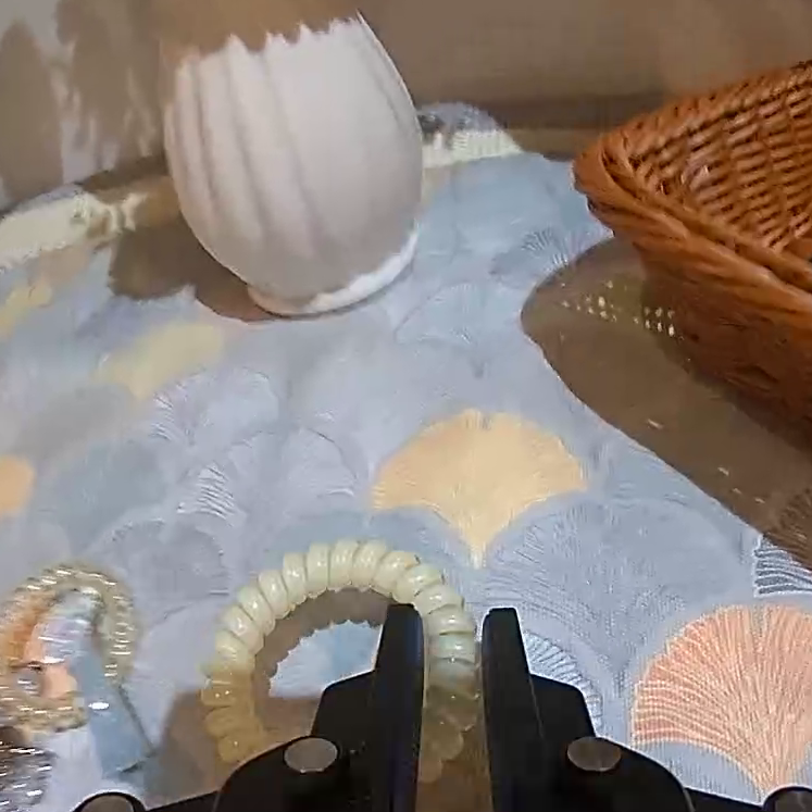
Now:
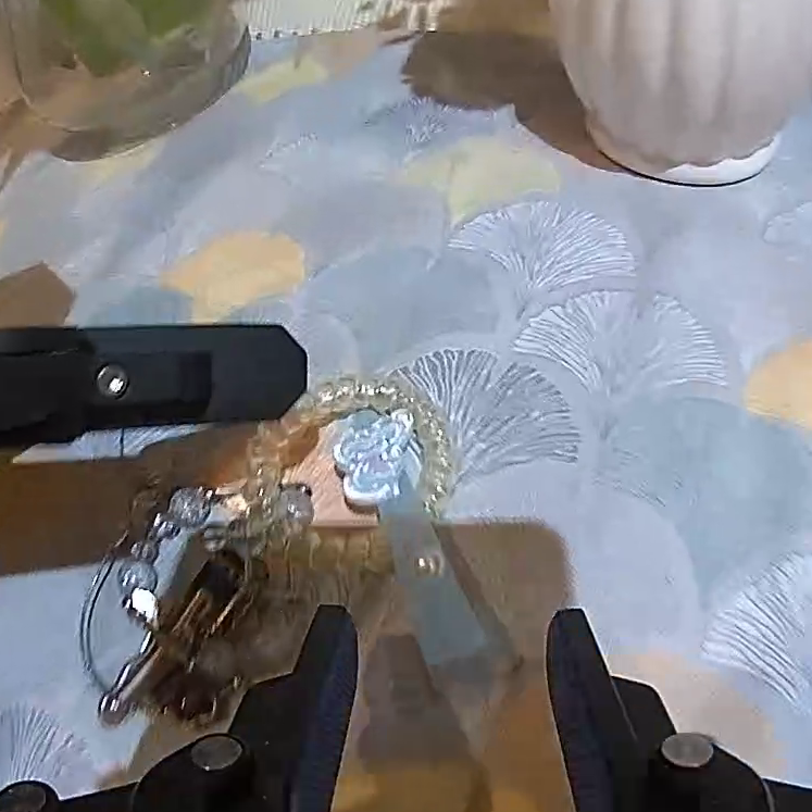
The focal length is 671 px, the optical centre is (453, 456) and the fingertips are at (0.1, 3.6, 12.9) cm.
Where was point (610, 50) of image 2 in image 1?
[214, 220]
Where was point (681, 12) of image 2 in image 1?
[253, 168]
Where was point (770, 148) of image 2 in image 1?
[405, 250]
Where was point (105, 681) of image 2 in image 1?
out of view
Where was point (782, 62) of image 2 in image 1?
[365, 176]
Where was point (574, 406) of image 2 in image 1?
[225, 548]
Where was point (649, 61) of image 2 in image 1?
[244, 219]
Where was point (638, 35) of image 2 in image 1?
[228, 200]
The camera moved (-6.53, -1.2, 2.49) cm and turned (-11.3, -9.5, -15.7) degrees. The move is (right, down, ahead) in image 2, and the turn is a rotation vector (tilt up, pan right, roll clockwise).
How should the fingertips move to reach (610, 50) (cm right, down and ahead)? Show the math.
Match in image 1: (214, 220)
Lens distortion: too large to triangulate
Estimated depth ≈ 17.2 cm
Right of the camera ≈ 4.8 cm
Down from the camera ≈ -12.3 cm
Offset = (right, down, depth) − fingertips = (4.8, -12.3, 17.2) − (0.1, 3.6, 12.9) = (4.7, -15.9, 4.3) cm
Between the fingers? no
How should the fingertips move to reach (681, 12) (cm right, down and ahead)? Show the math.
Match in image 1: (253, 168)
Lens distortion: too large to triangulate
Estimated depth ≈ 15.0 cm
Right of the camera ≈ 6.4 cm
Down from the camera ≈ -12.5 cm
Offset = (right, down, depth) − fingertips = (6.4, -12.5, 15.0) − (0.1, 3.6, 12.9) = (6.3, -16.1, 2.1) cm
Between the fingers? no
